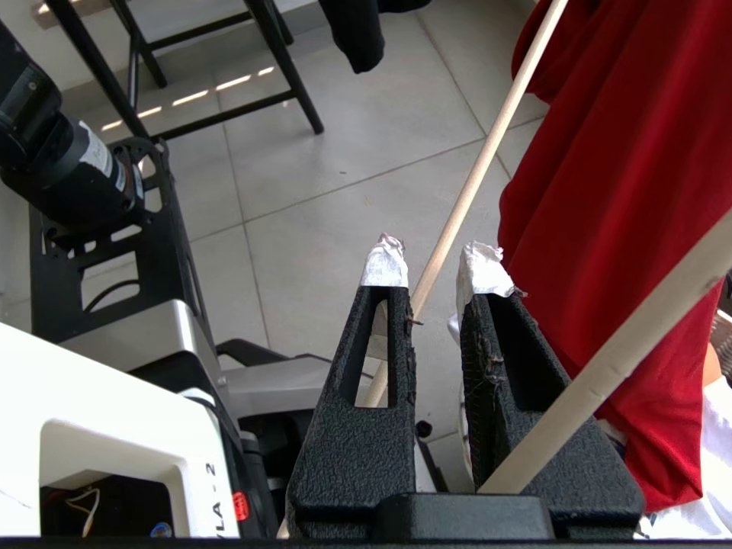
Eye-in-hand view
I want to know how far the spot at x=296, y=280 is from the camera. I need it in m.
I'd estimate 1.098 m.
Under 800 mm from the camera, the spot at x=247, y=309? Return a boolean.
False
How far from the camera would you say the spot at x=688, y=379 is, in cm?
Roughly 40.4 cm.
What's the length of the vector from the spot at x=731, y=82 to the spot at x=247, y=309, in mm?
964 mm
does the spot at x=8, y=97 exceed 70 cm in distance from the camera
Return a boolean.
False
